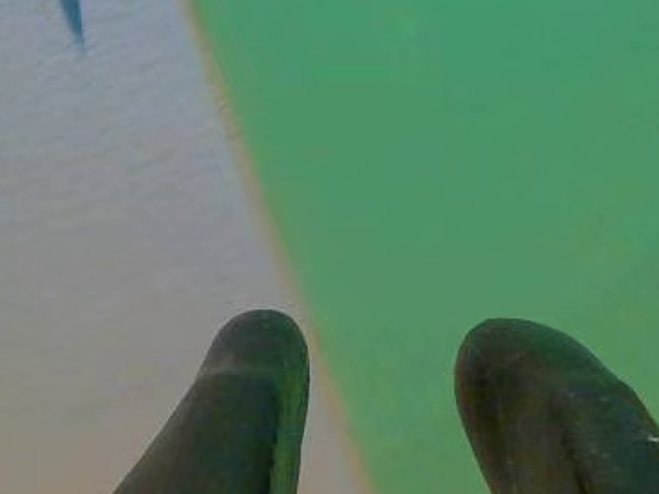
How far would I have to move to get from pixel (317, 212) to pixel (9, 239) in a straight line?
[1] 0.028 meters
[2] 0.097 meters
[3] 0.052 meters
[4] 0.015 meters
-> 2
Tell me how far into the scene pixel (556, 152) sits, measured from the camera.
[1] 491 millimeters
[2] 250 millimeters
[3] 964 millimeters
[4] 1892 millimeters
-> 2
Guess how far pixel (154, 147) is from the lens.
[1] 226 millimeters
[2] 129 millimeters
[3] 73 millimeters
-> 1
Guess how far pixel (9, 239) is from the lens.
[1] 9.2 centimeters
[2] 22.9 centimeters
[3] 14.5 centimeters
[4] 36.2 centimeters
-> 2
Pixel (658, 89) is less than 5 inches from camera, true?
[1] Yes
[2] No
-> 2
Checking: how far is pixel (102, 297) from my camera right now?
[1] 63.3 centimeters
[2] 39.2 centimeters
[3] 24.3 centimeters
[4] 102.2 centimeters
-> 3
